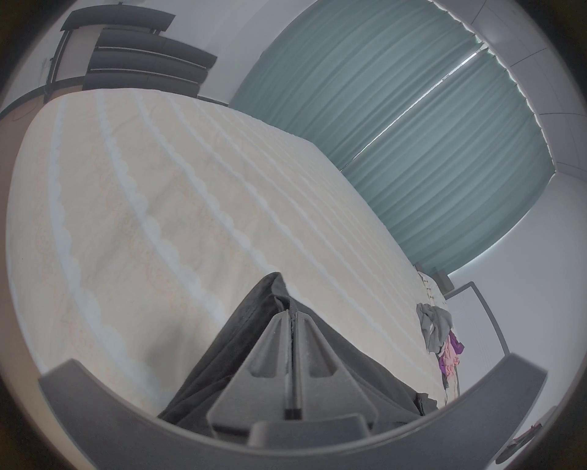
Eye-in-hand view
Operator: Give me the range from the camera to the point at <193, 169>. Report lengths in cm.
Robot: Roughly 18.5 cm.
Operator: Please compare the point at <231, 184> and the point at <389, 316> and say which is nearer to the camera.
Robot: Looks like the point at <231, 184>.
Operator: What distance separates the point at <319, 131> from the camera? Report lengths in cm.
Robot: Roughly 143.3 cm from the viewpoint.
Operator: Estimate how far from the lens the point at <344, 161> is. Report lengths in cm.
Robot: That's 144.1 cm.
